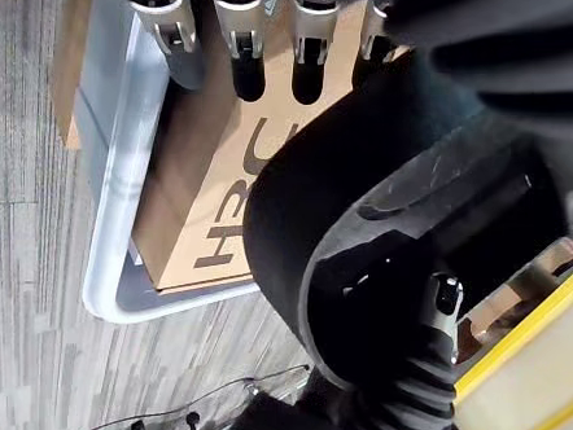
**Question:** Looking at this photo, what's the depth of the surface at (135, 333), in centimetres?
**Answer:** 140.2cm

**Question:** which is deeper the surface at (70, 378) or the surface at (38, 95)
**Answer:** the surface at (70, 378)

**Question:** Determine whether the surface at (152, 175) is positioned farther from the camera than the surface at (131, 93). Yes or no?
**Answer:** yes

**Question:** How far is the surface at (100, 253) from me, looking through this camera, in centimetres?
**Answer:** 38.5cm

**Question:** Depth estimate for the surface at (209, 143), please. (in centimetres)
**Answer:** 30.3cm

